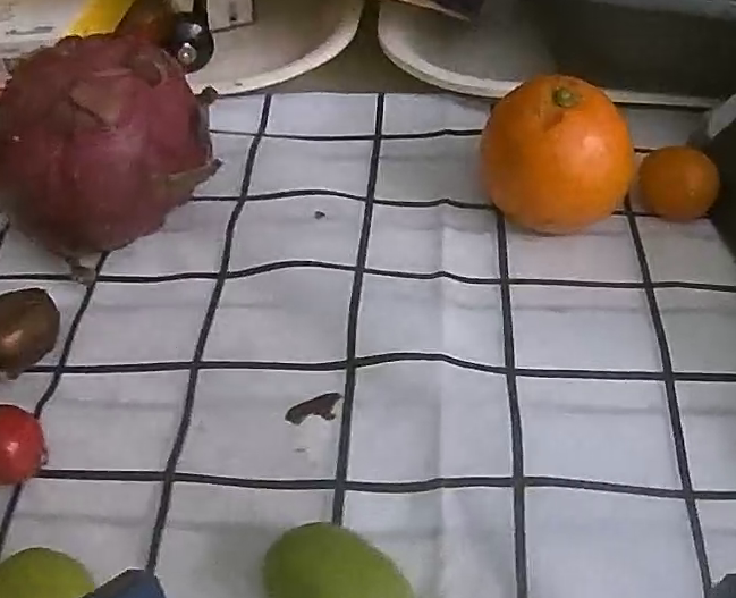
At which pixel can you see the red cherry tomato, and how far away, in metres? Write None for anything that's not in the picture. column 9, row 443, 0.219m
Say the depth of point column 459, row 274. 0.273m
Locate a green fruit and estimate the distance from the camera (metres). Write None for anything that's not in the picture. column 341, row 590, 0.177m
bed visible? nope
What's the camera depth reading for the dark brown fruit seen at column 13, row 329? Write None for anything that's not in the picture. 0.244m
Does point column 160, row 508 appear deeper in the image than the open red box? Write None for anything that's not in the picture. None
